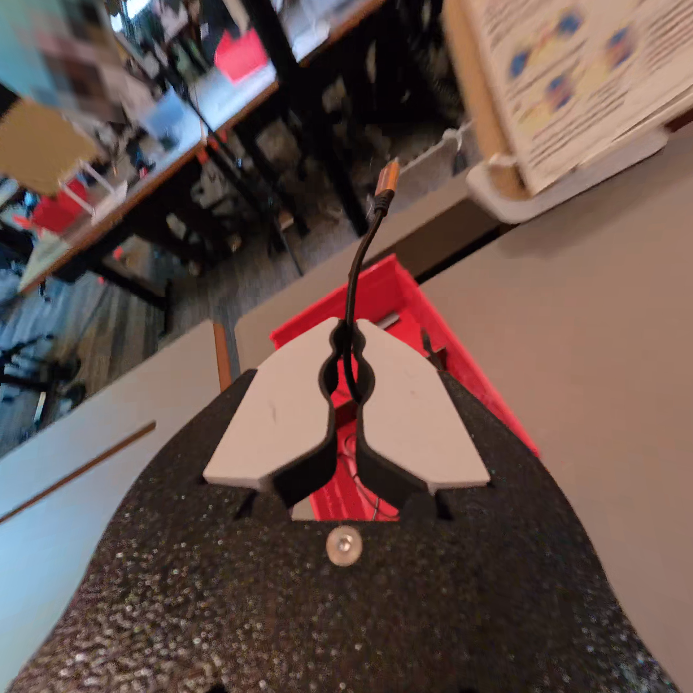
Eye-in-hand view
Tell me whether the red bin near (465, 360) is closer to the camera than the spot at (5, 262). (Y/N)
Y
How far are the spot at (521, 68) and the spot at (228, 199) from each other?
It comes to 8.0 feet.
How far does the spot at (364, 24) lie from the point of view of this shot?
The camera is 3.8 feet from the spot at (364, 24).
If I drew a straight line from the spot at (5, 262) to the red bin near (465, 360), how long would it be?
It's about 15.0 feet.
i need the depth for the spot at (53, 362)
Close to 8.6 feet.
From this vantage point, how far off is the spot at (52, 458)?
Roughly 2.1 feet from the viewpoint.
